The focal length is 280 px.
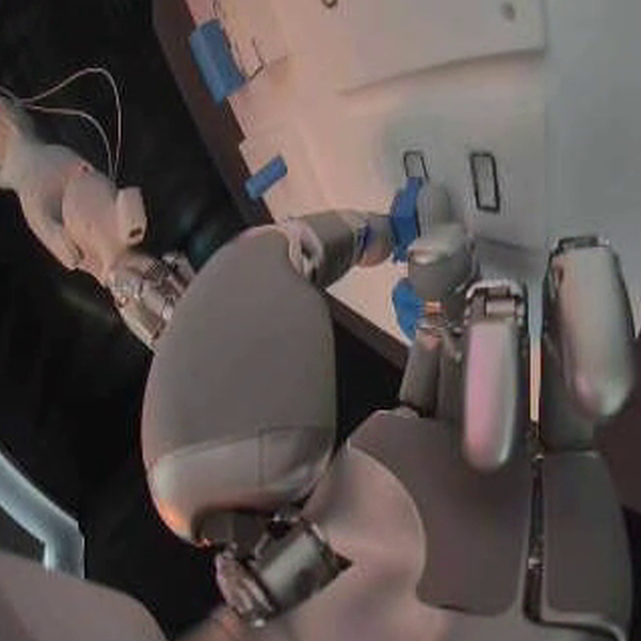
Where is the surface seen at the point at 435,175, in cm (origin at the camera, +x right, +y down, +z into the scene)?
(5.2, -5.3, 11.1)

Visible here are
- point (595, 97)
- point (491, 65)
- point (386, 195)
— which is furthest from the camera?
point (386, 195)

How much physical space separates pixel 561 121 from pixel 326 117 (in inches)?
5.37

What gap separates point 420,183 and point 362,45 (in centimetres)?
6.0

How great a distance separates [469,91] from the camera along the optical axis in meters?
0.076

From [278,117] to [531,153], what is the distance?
0.196 metres

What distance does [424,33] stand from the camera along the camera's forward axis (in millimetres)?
70

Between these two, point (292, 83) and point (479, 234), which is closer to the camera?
point (479, 234)

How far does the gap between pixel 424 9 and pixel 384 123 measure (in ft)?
0.185

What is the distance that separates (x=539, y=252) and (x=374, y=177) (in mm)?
99

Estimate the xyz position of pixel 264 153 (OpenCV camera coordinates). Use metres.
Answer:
(-0.063, -0.134, 0.262)

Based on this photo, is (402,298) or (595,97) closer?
(595,97)

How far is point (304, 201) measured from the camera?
250 millimetres

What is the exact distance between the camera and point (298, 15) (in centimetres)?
11.4

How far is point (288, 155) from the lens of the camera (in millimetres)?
224

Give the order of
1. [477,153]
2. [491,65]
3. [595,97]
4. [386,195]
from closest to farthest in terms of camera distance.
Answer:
[595,97]
[491,65]
[477,153]
[386,195]

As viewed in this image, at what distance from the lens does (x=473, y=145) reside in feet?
0.285

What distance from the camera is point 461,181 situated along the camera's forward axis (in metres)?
0.102

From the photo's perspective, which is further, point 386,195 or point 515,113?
point 386,195

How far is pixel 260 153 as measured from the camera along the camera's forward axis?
0.881 feet

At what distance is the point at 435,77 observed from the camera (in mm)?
84

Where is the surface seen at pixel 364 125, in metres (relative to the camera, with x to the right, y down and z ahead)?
(0.021, -0.085, 0.132)
